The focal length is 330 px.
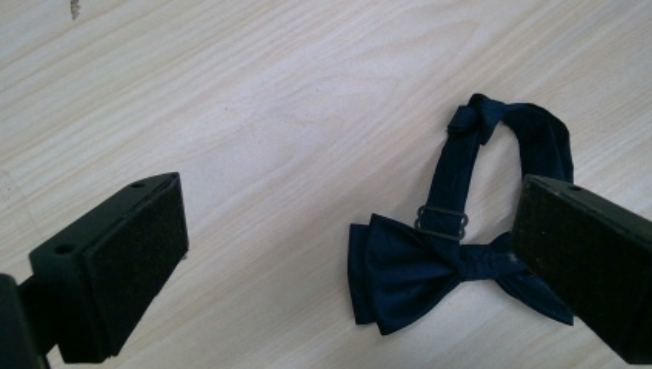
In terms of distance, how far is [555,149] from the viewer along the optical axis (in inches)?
6.15

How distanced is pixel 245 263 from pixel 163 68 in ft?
0.391

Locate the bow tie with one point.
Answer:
(431, 277)

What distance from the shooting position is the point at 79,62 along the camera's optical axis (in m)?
0.190

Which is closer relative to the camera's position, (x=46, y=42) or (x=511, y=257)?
(x=511, y=257)

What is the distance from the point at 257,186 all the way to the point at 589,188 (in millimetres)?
174

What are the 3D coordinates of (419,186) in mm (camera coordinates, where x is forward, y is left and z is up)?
(174, -50, -2)

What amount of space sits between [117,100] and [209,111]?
2.10 inches

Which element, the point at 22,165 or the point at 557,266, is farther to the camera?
the point at 22,165

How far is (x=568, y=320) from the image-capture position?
154 mm

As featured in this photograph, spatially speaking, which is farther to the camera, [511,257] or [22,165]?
[22,165]

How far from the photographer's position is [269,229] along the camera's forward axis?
0.173 meters

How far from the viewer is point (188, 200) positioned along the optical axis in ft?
0.577

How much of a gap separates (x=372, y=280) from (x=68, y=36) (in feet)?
0.720

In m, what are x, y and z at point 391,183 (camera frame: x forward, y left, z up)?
(0.175, -0.035, 0.000)

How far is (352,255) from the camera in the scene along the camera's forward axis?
0.166 m

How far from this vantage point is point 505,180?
0.570 feet

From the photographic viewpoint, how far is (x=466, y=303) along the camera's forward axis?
0.164 metres
